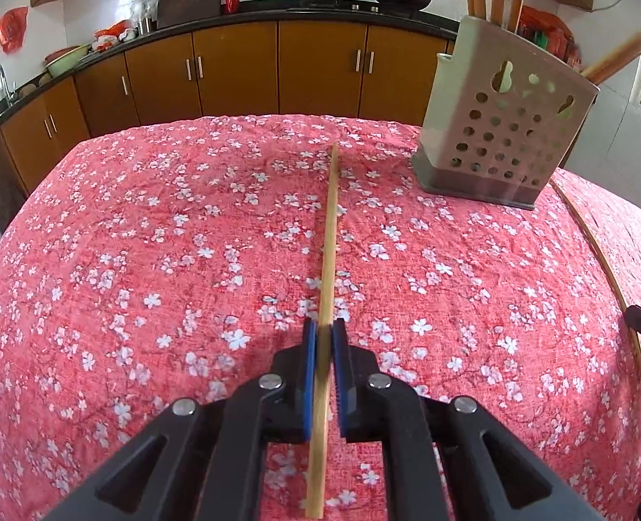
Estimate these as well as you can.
In the comparison between the spot at (287, 372) and the spot at (126, 173), the closer to the camera is the spot at (287, 372).
The spot at (468, 335) appears at a camera distance of 13.0 centimetres.
Along the camera's viewing axis, the spot at (536, 270) is 16.0 centimetres out.
The distance between the lens and the spot at (381, 430) is 6.5 centimetres.
The spot at (381, 430) lies at a distance from the spot at (536, 270) of about 17.5 centimetres.
From the camera's viewpoint, the farther of the spot at (292, 95) and the spot at (380, 309) is the spot at (292, 95).
The estimated distance from the spot at (380, 309) to the spot at (468, 335) is 5.1 centimetres.
